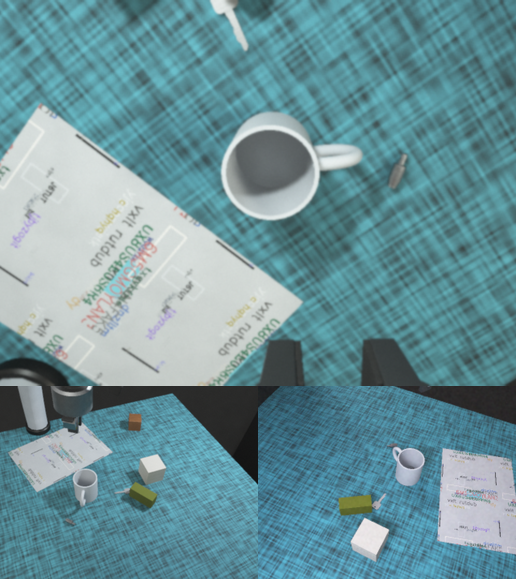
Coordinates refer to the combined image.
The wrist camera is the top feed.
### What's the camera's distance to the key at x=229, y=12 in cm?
About 36.5 cm.

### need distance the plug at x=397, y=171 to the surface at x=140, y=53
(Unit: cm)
About 23.9 cm.

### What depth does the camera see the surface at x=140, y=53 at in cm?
About 38.0 cm.

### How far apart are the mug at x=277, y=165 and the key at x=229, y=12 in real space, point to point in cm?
About 13.2 cm.

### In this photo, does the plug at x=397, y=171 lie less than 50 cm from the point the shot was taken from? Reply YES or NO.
YES.

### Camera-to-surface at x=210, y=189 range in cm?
About 41.2 cm.

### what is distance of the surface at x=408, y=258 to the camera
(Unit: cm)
About 42.3 cm.

